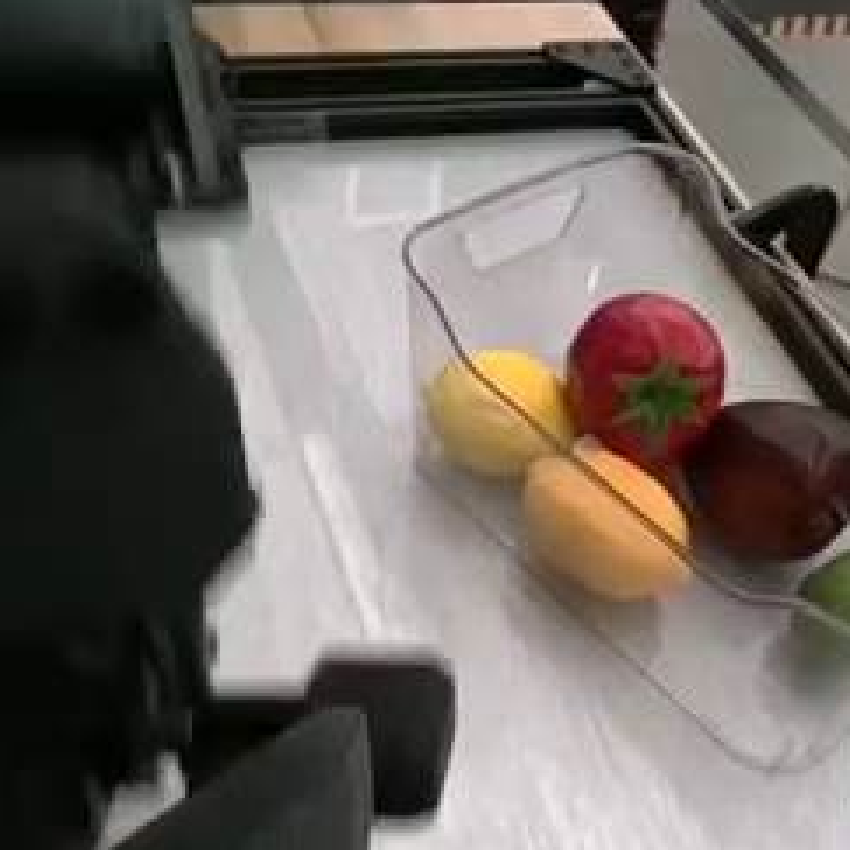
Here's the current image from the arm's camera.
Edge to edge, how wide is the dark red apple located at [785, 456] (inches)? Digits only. 2.8
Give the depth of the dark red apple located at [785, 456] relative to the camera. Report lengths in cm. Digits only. 47.7
